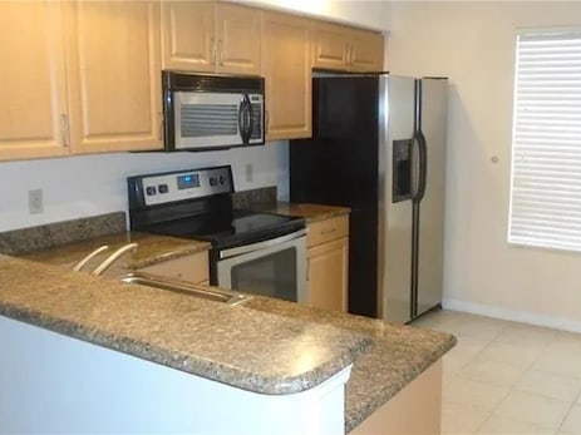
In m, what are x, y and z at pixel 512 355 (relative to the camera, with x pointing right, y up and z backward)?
(1.39, -0.86, -3.96)

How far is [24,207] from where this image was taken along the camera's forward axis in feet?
9.76

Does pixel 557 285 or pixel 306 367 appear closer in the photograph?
pixel 306 367

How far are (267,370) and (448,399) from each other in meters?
2.61

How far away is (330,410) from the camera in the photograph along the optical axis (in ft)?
3.53

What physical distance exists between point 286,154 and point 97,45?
1930 millimetres

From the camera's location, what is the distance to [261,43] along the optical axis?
144 inches

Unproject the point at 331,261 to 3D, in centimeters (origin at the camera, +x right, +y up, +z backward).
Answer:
(26, -28, -411)

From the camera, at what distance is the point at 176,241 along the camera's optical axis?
10.5 feet

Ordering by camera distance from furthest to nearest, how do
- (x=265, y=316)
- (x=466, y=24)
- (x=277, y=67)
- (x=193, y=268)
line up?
1. (x=466, y=24)
2. (x=277, y=67)
3. (x=193, y=268)
4. (x=265, y=316)

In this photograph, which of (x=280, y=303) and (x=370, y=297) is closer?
(x=280, y=303)

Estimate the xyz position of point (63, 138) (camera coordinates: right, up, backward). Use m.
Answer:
(-0.92, 0.32, -2.70)

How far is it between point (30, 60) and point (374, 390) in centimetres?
189

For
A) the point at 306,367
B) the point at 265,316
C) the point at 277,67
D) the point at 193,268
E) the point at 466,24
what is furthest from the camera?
the point at 466,24

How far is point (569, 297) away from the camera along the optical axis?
172 inches

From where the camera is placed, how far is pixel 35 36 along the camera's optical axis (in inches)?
99.5

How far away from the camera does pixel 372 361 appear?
1.59m

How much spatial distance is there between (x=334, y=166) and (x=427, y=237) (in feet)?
2.97

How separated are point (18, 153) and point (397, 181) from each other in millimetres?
2385

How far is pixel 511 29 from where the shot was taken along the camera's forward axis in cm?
434

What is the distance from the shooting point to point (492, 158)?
14.9ft

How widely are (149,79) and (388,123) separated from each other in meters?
1.57

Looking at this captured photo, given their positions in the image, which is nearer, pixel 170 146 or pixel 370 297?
pixel 170 146
